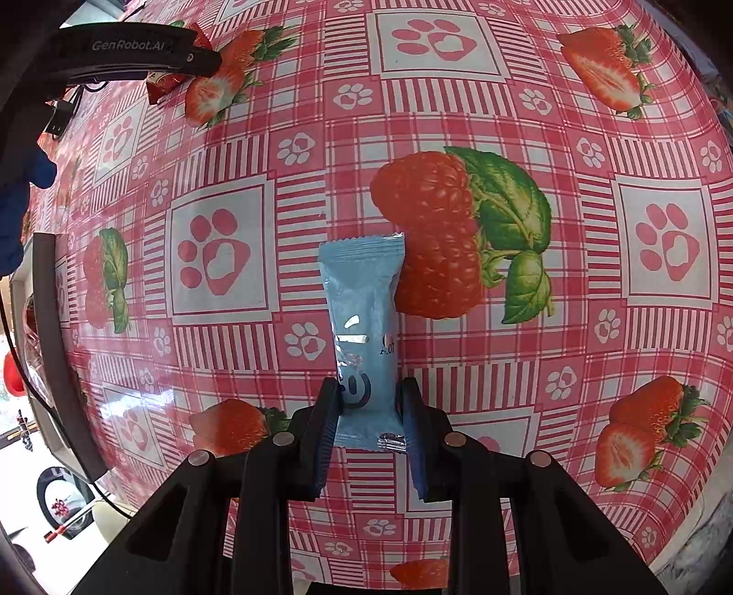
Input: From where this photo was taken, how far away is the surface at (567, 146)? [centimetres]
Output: about 9.3 centimetres
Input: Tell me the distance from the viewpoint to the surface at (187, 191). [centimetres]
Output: about 12.0 centimetres
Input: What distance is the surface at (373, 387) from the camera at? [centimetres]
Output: about 10.7 centimetres
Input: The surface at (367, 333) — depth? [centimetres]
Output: about 10.4 centimetres
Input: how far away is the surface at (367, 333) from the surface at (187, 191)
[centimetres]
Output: about 12.4 centimetres
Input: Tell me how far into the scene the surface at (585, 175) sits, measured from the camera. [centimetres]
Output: about 9.5 centimetres
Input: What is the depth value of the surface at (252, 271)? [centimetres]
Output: about 12.2 centimetres
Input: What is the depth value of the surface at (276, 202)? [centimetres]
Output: about 11.6 centimetres
